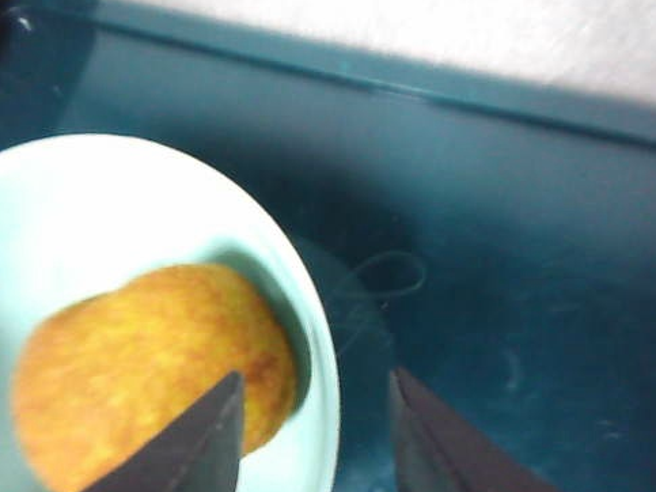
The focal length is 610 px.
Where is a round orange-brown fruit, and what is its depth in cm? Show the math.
Position in the image: (147, 375)
Edge pixels: (11, 407), (289, 340)
Apparent size = √((289 - 11)² + (407 - 340)²) = 286 px
Real size ≈ 7.0 cm
Depth = focal length · real size / apparent size = 610 · 7.0 / 286 = 14.9 cm
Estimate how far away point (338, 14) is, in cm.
19.9
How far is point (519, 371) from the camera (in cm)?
16.7
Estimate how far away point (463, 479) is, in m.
0.08
